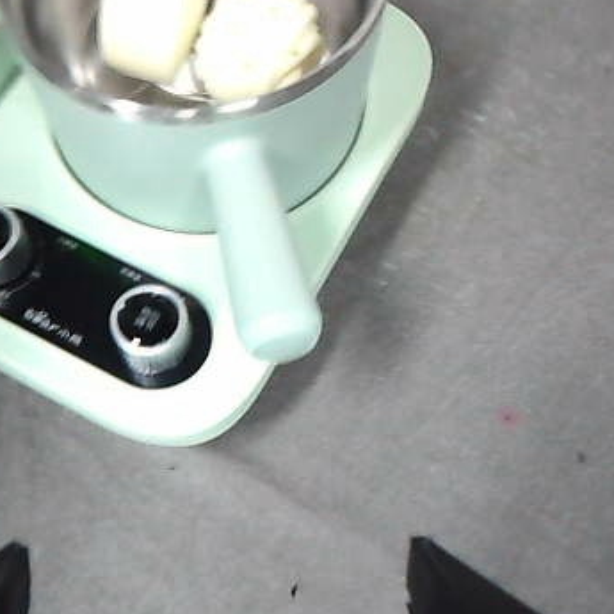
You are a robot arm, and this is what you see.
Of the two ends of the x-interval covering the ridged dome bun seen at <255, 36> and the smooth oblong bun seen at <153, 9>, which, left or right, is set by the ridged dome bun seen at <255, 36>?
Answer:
right
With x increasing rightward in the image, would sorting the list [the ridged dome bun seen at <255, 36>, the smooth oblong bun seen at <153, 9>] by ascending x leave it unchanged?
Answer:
no
